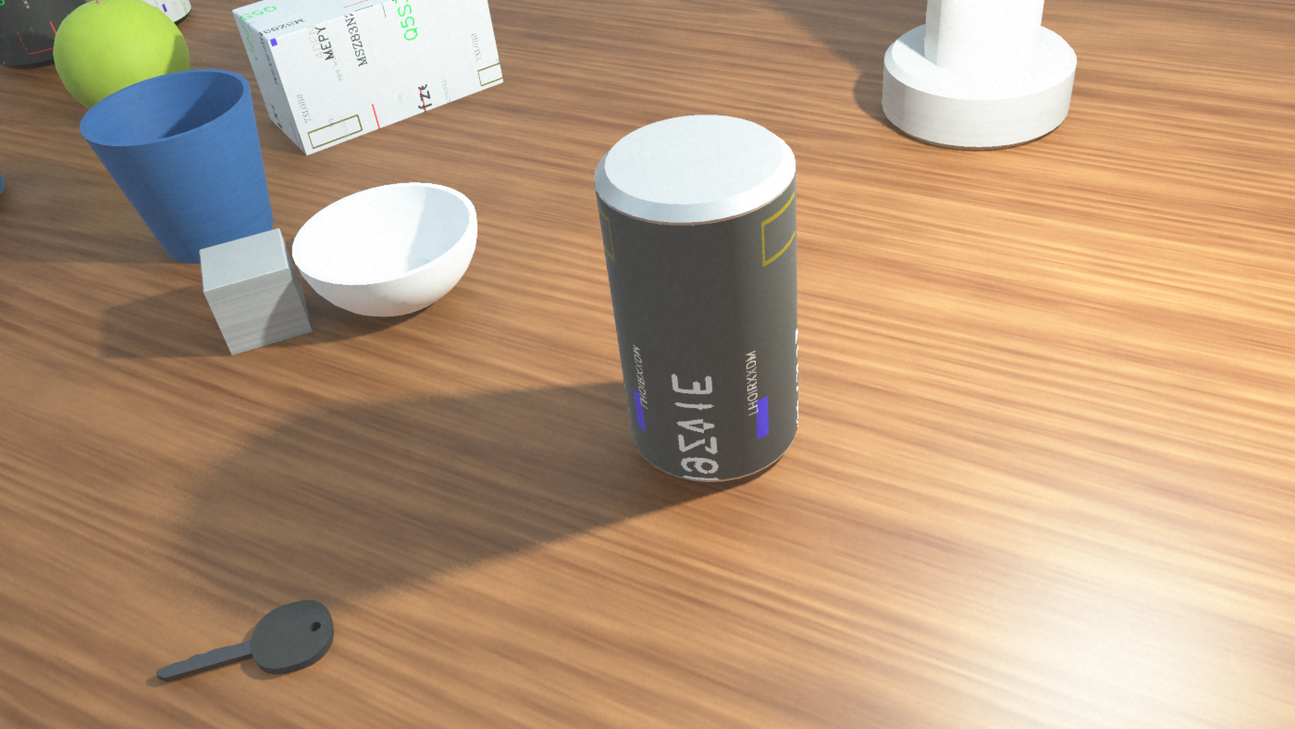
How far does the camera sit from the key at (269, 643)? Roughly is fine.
360 millimetres

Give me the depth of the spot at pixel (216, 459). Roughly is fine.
439 millimetres

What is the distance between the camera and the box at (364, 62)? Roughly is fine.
630 millimetres

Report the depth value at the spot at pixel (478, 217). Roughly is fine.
565 millimetres

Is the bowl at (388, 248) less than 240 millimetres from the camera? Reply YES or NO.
NO

